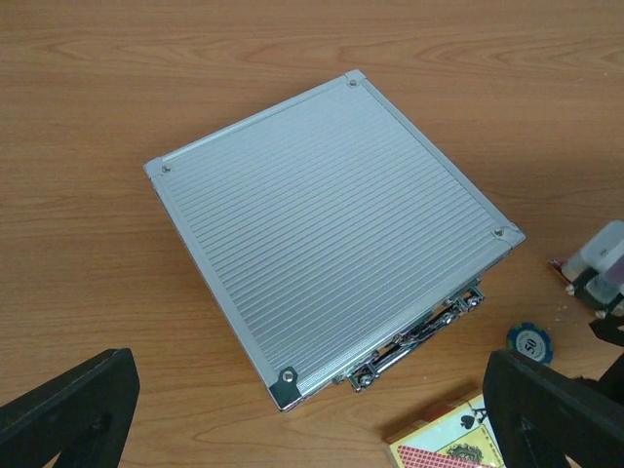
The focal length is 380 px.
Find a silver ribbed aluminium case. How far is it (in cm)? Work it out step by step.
Location: (330, 228)
Edge pixels: (276, 105), (415, 346)
Apparent size = sqrt((415 - 276)^2 + (346 - 105)^2) = 278 px
True size: about 21.1 cm
Distance = focal length * true size / apparent size = 380 * 21.1 / 278 = 28.8 cm
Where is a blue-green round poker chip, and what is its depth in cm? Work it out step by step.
Location: (527, 338)
Edge pixels: (509, 330), (552, 350)
Apparent size = sqrt((552 - 509)^2 + (350 - 330)^2) = 47 px
True size: about 4.0 cm
Distance = focal length * true size / apparent size = 380 * 4.0 / 47 = 32.3 cm
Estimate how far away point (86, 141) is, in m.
0.360
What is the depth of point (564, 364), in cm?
32.2
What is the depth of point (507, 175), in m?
0.389
